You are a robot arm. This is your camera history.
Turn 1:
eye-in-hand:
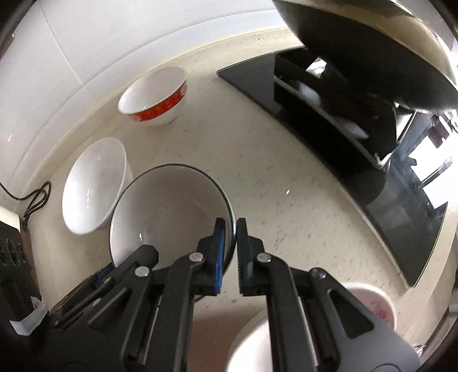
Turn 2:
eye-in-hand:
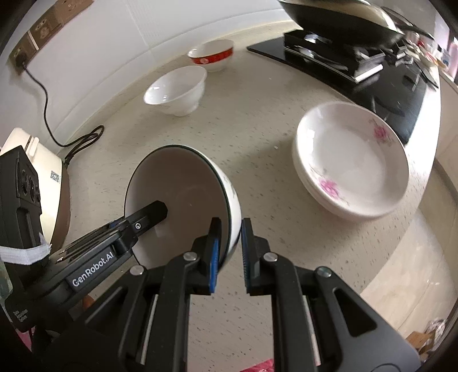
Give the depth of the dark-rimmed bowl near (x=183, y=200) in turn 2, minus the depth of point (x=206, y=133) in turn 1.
-6.7 centimetres
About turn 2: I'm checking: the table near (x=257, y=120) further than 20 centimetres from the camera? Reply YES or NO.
YES
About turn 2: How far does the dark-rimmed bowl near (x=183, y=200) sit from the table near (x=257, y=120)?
~16.9 centimetres
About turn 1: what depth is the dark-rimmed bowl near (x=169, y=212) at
~15.6 centimetres
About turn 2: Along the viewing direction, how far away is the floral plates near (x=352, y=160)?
~18.3 centimetres
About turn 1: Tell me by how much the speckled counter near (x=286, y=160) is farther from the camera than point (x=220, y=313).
~5.5 centimetres
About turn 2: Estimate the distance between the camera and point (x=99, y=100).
~33.7 centimetres
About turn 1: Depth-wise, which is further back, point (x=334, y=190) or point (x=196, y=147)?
point (x=196, y=147)
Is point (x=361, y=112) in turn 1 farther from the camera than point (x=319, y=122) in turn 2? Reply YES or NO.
NO
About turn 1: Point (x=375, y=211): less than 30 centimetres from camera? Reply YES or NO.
YES
